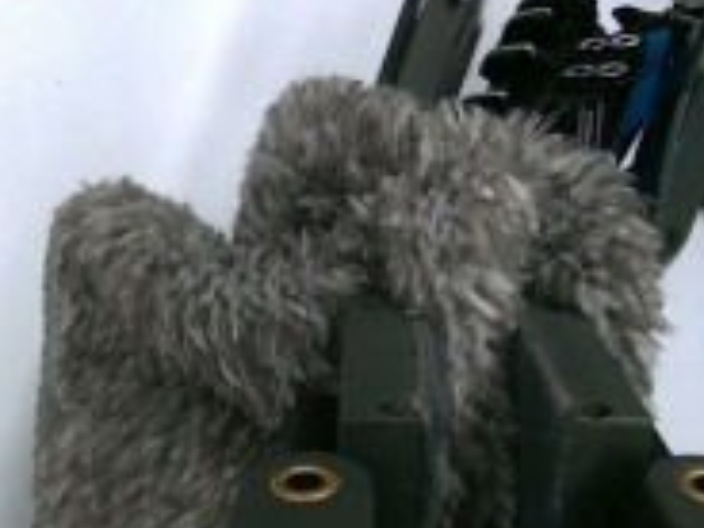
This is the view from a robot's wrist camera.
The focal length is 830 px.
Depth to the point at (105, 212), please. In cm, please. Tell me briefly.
12.8 cm or so.
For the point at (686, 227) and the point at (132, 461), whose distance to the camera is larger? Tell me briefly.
The point at (686, 227), I'd say.
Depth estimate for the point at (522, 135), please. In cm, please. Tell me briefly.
Depth: 11.4 cm.
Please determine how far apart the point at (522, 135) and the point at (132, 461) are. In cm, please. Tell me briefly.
Straight line: 6.8 cm.
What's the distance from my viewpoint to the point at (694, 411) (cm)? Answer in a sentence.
The depth is 25.6 cm.
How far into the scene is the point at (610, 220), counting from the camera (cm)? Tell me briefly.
Roughly 10.4 cm.
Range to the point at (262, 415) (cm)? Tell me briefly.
Roughly 10.1 cm from the viewpoint.
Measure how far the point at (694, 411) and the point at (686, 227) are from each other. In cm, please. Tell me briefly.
Close to 13.5 cm.
